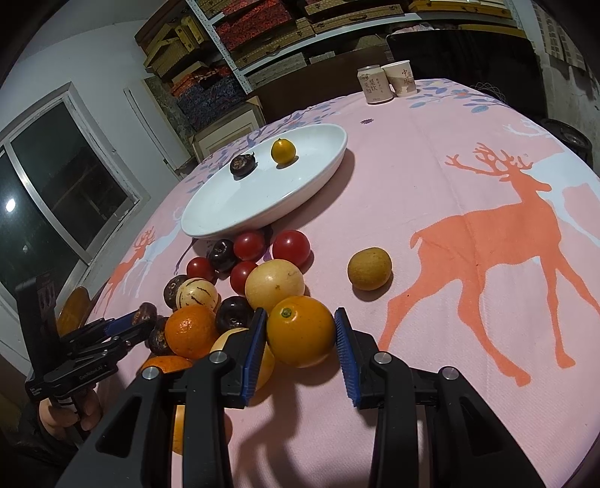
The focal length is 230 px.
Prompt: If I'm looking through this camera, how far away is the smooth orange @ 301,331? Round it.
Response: About 10 centimeters.

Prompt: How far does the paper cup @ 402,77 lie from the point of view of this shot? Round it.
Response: About 36 centimeters.

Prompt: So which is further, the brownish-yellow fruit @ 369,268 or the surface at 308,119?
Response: The surface at 308,119.

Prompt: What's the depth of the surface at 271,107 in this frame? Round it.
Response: About 124 centimeters.

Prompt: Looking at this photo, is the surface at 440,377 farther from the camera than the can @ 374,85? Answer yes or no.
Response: No.

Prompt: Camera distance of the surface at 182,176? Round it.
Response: About 151 centimeters.

